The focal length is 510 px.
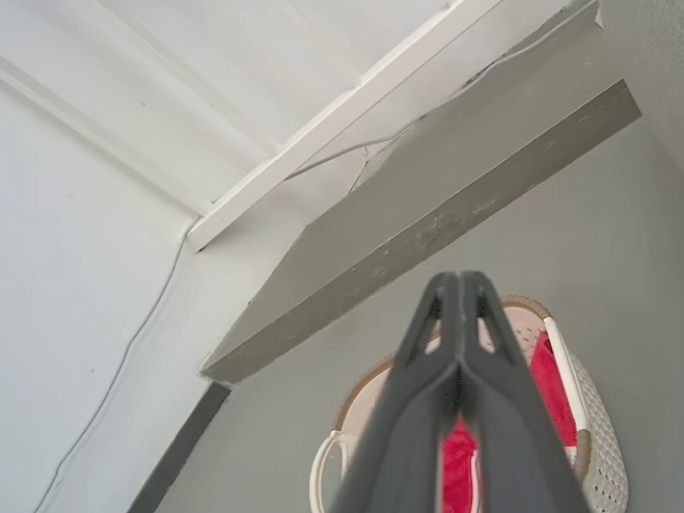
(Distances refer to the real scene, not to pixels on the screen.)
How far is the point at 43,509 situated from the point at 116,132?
671mm

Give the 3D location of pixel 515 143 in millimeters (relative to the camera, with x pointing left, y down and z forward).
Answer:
(-262, -171, 731)

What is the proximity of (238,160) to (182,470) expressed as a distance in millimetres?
623

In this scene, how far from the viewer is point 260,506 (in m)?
0.83

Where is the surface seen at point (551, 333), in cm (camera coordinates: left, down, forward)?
(-17.4, 6.5, 40.1)

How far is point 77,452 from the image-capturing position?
1.00m

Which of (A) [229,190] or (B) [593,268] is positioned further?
(A) [229,190]

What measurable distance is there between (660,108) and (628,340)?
25.2cm

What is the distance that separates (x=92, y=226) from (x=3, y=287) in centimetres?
15.8

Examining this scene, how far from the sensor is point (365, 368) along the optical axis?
2.685 ft

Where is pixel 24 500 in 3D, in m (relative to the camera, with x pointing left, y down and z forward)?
(0.535, 0.416, 0.975)

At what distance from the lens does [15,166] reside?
0.90 m

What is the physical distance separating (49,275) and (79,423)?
270 millimetres

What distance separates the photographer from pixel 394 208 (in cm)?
89.4

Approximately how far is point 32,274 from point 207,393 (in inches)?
14.86

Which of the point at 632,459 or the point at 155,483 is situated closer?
the point at 632,459

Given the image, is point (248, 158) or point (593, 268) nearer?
point (593, 268)

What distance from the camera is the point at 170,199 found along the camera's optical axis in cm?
101.1

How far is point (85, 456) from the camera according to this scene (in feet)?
3.32

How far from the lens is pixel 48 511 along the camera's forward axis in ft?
3.27

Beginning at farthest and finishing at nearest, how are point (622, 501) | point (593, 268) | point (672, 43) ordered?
1. point (593, 268)
2. point (622, 501)
3. point (672, 43)

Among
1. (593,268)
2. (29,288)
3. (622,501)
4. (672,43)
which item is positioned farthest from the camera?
(29,288)

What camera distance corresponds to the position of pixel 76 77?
2.997ft
